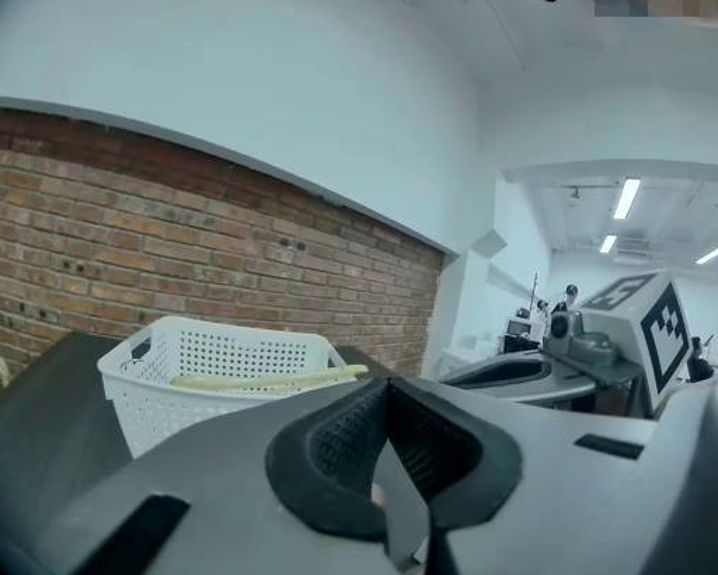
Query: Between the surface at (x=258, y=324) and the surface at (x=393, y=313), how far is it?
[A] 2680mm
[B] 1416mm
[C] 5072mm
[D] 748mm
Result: [D] 748mm
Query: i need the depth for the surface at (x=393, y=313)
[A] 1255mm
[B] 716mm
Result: [A] 1255mm
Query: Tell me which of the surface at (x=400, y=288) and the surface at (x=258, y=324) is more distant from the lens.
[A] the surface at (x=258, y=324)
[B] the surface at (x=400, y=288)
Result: [B] the surface at (x=400, y=288)
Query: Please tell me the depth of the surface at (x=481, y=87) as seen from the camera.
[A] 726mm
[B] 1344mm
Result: [B] 1344mm
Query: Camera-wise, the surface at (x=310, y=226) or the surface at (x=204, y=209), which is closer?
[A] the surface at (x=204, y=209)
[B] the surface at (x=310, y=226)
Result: [A] the surface at (x=204, y=209)
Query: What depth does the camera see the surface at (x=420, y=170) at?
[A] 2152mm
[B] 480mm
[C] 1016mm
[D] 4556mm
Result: [C] 1016mm
